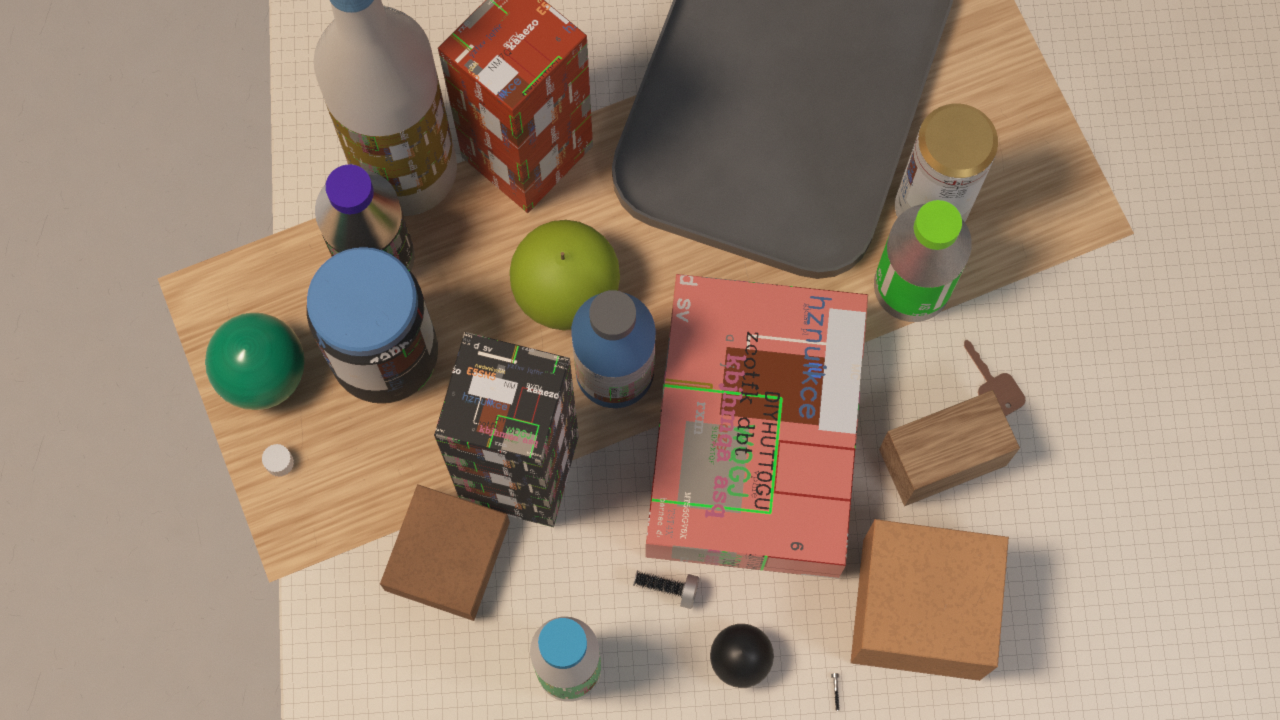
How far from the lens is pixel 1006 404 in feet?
4.65

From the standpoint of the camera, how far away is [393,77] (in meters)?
1.26

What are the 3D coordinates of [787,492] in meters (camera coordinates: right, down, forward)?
(0.099, 0.089, 1.346)

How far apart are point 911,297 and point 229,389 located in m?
0.47

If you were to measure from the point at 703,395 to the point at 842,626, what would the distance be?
0.18 m

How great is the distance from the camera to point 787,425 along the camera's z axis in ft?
4.46

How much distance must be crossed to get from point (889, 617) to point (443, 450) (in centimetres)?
31.0

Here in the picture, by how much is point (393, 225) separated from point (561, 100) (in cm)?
14.0

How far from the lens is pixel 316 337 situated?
1.32 m

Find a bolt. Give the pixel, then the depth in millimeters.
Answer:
(670, 586), 1365 millimeters

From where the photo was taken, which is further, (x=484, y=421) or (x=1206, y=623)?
(x=1206, y=623)

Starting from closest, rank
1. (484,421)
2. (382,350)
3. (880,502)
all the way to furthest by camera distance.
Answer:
(484,421) < (382,350) < (880,502)

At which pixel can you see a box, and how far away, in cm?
[445,552], 135.6 cm

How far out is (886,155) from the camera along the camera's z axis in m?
1.47

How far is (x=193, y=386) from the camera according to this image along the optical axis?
237.3 centimetres

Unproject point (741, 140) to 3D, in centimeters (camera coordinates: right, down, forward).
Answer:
(7.4, -16.0, 146.8)

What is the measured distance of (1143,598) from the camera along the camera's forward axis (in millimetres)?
1378

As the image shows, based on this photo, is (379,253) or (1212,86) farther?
(1212,86)

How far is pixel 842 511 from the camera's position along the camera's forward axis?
1.34 m
